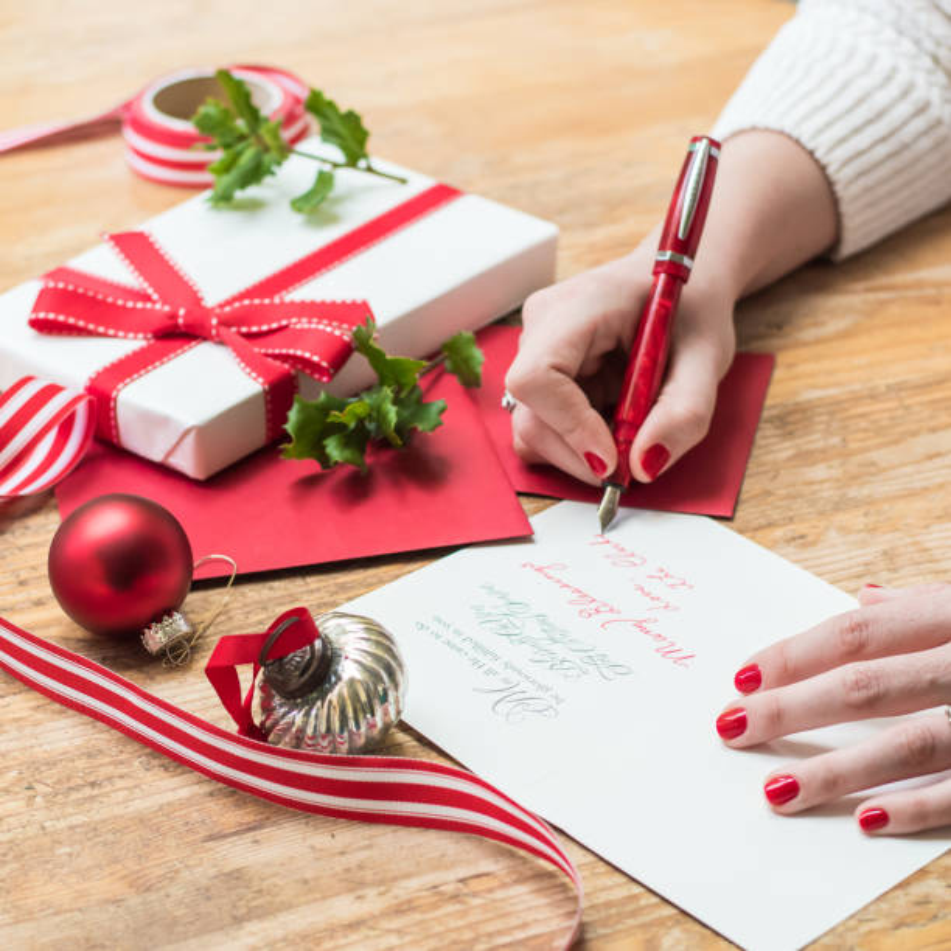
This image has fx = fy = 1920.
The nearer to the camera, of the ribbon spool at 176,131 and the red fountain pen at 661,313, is the red fountain pen.
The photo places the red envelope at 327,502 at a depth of 0.648 m.
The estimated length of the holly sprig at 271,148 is 0.087 m.
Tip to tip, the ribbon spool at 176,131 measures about 0.083 m.
